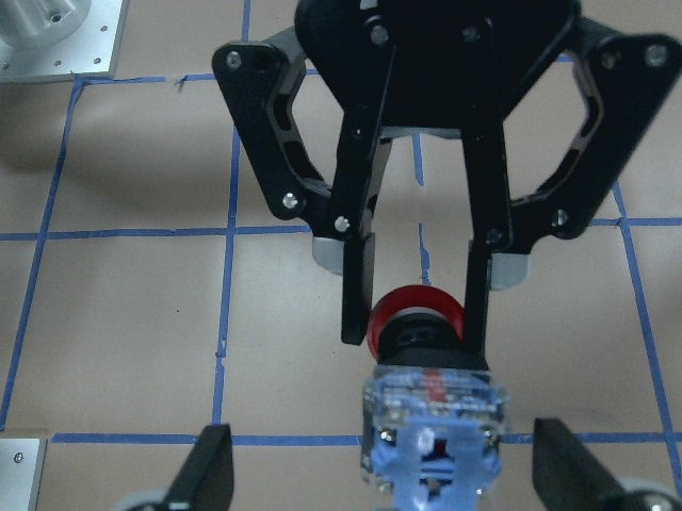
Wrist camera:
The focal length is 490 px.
Operator: How far from the camera would you say the point at (628, 20) is?
Robot: 69.6 cm.
Operator: Seen from the camera, which is farther off, the point at (492, 348) or the point at (445, 489)?
Robot: The point at (492, 348).
Operator: Order the point at (363, 329) and the point at (487, 207) by distance to the camera: which is closest?
Robot: The point at (487, 207).
Operator: how far between the point at (445, 489) and the point at (487, 207)
Robot: 8.0 cm.
Operator: I'd like the distance from the camera to the point at (184, 233).
Robot: 62.7 cm.
Operator: How far away does the point at (575, 69) sit from the point where this was shot?
Robot: 14.2 cm.
